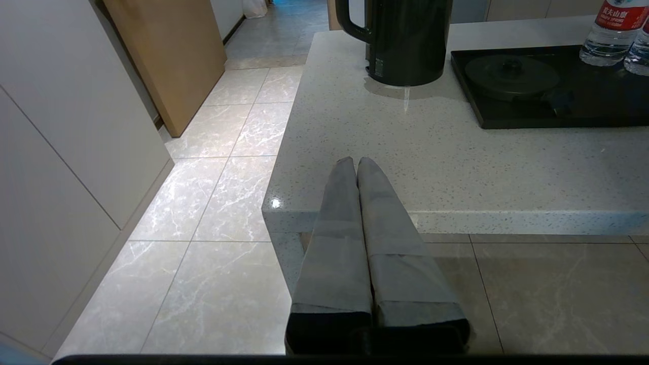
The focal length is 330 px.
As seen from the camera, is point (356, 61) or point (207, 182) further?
point (207, 182)

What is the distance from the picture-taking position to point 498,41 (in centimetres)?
66.2

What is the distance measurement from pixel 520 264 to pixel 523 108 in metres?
0.887

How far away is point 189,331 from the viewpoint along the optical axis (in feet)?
3.984

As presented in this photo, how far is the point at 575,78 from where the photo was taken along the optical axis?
0.523 m

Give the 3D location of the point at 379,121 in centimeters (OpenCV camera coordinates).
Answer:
(8.9, -10.4, 51.3)

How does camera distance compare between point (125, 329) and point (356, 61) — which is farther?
point (125, 329)

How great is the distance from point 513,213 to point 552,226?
0.157 feet

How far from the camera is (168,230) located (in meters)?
1.552

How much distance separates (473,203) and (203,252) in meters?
1.283

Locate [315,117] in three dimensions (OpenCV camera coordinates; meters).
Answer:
(-0.012, -0.114, 0.536)

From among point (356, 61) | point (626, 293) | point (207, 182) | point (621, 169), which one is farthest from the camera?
point (207, 182)

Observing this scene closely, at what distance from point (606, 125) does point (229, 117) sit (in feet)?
6.823

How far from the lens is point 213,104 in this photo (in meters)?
2.359

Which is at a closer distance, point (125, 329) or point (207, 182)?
point (125, 329)

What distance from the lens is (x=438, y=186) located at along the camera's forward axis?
1.368 feet

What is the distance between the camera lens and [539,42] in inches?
24.70

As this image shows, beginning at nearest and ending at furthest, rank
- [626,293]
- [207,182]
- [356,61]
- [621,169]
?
[621,169] → [356,61] → [626,293] → [207,182]

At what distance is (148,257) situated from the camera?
1444 mm

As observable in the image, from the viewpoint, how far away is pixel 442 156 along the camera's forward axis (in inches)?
17.73

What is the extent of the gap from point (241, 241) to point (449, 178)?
1191 millimetres

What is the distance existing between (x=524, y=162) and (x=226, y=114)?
6.890 ft

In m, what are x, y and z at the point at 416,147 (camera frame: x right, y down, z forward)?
(0.132, -0.058, 0.465)
